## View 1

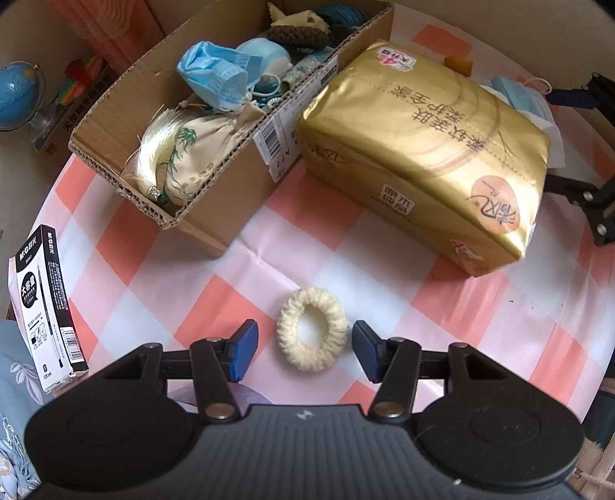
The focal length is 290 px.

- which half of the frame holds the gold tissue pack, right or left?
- right
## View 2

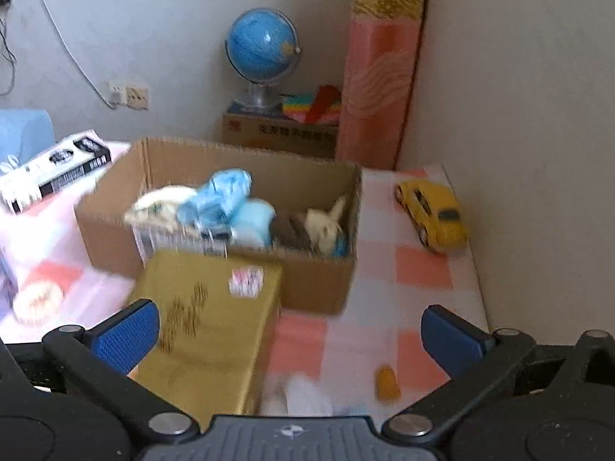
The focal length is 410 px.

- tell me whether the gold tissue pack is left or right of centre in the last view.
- left
